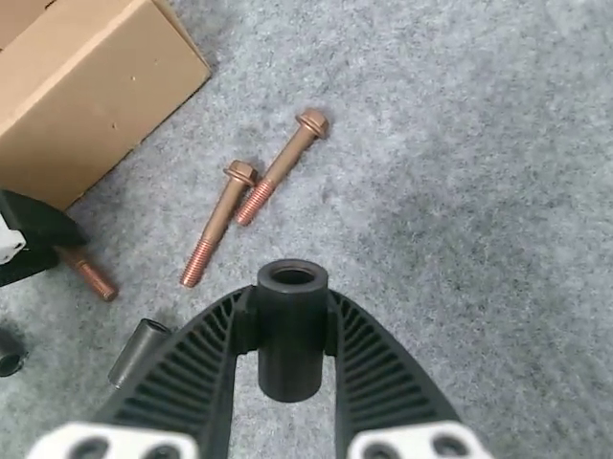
Which is nearest the camera out of the surface at <391, 104> and the black sleeve seen at <293, 339>?
[1] the black sleeve seen at <293, 339>
[2] the surface at <391, 104>
=> 1
Tell me which of the surface at <159, 295> and the surface at <342, 329> sits nearer to the lens.
[1] the surface at <159, 295>
[2] the surface at <342, 329>
=> 2
How far away from the viewer does the surface at <44, 279> sit?
[1] 0.793 meters
[2] 0.557 meters
[3] 0.275 meters
[4] 0.391 meters
=> 3
Compute the depth of the surface at <320, 376> in camera coordinates.
[1] 0.130 meters
[2] 0.027 meters
[3] 0.059 meters
=> 1
camera to the surface at <545, 273> distance pls
[1] 0.134 meters
[2] 0.280 meters
[3] 0.093 meters
[4] 0.194 meters
=> 4
How far is the surface at <44, 279> from the black sleeve seen at <293, 339>?
[1] 0.138 meters
[2] 0.230 meters
=> 2
What's the depth of the surface at <117, 71> in this frame?
[1] 0.240 meters
[2] 0.063 meters
[3] 0.153 meters
[4] 0.098 meters
=> 1
How far from the surface at <545, 273> is the surface at <342, 329>?
[1] 0.128 meters
[2] 0.069 meters
=> 1
